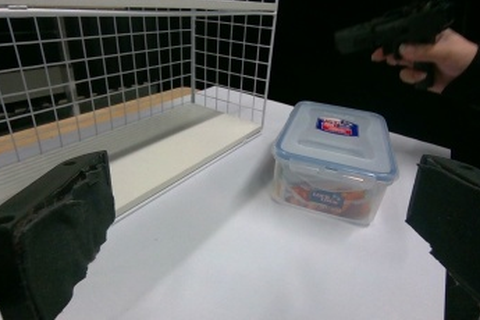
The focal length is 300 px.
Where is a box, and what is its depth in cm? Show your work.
Pixel: (334, 160)
Edge pixels: (274, 142), (396, 177)
Size in the image = sqrt((396 - 274)^2 + (177 - 142)^2) = 127 px
Actual size: about 12.0 cm
Distance = focal length * actual size / size in the image = 300 * 12.0 / 127 = 28.3 cm
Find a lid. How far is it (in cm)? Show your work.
Pixel: (336, 137)
Edge pixels: (284, 126), (391, 150)
Size in the image = sqrt((391 - 284)^2 + (150 - 126)^2) = 110 px
Actual size: about 12.0 cm
Distance = focal length * actual size / size in the image = 300 * 12.0 / 110 = 32.7 cm
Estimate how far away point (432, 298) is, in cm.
24.1
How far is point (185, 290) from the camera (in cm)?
23.5
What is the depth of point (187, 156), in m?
0.397
